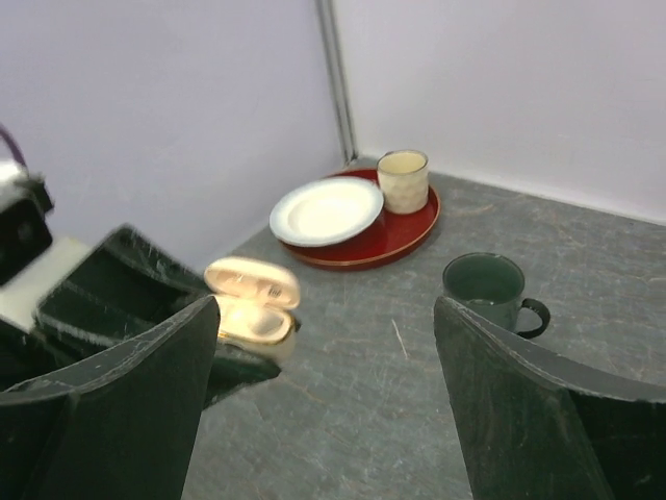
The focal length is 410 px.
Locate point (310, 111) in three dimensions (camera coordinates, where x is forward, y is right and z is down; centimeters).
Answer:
(89.1, -4.5, -30.4)

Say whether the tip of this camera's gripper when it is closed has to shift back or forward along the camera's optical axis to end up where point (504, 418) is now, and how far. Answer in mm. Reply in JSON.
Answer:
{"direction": "back", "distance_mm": 58}

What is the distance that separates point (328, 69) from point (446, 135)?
0.982 feet

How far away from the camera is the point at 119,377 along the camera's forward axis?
3.16 inches

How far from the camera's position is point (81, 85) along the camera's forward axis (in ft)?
1.874

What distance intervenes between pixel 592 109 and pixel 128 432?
73.3 cm

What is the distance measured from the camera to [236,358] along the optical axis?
20.2 centimetres

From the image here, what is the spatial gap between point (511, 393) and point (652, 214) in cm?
71.8

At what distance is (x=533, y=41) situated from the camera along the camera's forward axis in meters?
0.613

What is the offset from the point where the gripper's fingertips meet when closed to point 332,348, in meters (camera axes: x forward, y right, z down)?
(0.395, 0.004, 0.110)

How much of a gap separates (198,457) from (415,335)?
0.299 m

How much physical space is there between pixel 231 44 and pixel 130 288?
2.002 ft

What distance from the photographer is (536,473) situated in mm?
77

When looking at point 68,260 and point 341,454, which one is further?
point 341,454

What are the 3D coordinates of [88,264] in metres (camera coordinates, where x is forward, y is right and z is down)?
(0.229, -0.137, 0.008)

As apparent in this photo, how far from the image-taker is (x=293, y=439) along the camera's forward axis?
45.6 centimetres

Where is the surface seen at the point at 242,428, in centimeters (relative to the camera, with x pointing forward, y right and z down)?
(47.8, -10.4, 21.0)

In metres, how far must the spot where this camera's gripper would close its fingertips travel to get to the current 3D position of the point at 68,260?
0.175

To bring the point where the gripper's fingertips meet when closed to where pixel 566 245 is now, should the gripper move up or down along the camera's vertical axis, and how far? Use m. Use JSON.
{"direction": "up", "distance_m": 0.029}

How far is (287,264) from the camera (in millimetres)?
701

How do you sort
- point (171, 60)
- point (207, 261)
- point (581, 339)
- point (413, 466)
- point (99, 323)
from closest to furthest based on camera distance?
point (99, 323) < point (413, 466) < point (581, 339) < point (171, 60) < point (207, 261)

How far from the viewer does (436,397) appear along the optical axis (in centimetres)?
46.2

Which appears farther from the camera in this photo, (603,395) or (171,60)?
(171,60)

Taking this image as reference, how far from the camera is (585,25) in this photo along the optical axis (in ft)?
1.838

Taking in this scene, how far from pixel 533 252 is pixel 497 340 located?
0.574 metres

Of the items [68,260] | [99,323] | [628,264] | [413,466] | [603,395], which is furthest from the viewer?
[628,264]

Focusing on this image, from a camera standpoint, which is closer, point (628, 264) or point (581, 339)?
point (581, 339)
